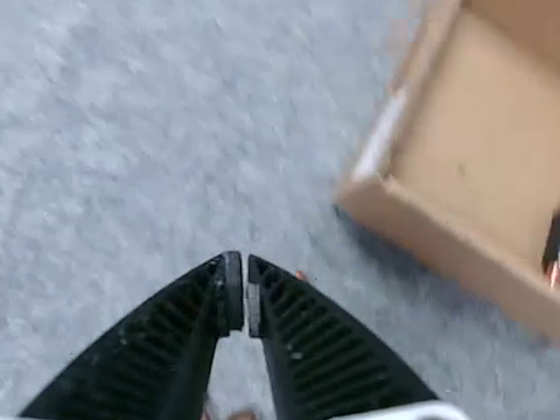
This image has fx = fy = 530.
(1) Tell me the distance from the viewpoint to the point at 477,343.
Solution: 323 mm
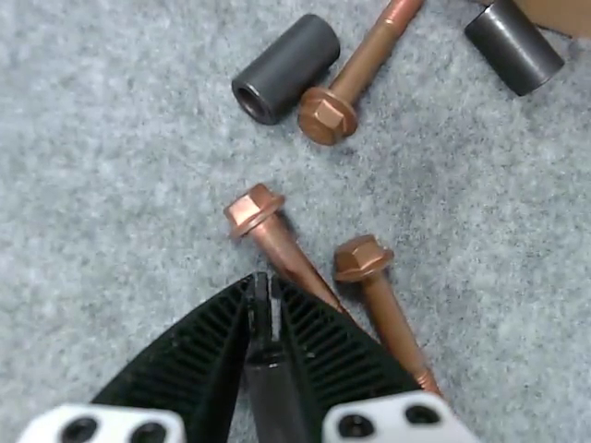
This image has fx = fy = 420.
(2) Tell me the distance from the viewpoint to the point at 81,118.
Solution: 122 mm
